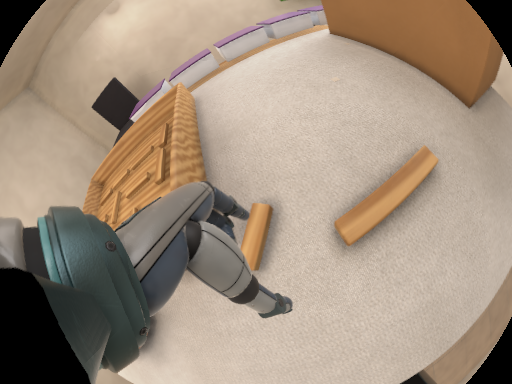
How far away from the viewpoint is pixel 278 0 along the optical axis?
4.061 ft

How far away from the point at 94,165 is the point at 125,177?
2.15m

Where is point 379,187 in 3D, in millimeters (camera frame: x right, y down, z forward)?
(220, -8, 251)

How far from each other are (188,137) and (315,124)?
364mm

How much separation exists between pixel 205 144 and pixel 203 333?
1.787 feet

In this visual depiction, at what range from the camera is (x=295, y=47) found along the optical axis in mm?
660

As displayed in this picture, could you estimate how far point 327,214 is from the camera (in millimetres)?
299

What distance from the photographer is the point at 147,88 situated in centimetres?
176.2

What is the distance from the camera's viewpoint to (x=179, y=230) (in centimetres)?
6.9

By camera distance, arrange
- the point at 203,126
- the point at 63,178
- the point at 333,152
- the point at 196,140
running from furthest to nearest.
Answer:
the point at 63,178
the point at 203,126
the point at 196,140
the point at 333,152

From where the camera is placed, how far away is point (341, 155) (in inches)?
13.16

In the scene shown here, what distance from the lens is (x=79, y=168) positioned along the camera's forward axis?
1.50 metres

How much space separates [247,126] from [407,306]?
1.929 feet

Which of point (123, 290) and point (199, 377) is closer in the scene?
point (123, 290)

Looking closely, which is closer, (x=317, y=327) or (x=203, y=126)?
(x=317, y=327)

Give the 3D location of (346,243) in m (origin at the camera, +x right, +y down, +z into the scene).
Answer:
(0.151, 0.086, 0.251)

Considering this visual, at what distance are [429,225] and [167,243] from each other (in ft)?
1.27

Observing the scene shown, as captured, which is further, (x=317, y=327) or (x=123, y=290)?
(x=317, y=327)

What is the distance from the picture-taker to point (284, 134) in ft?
1.38

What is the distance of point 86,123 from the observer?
1.60 metres

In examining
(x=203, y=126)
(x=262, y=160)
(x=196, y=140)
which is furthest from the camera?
(x=203, y=126)

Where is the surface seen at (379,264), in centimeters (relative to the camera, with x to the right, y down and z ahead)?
(21.1, 12.4, 22.2)

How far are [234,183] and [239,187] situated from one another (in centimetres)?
2.0
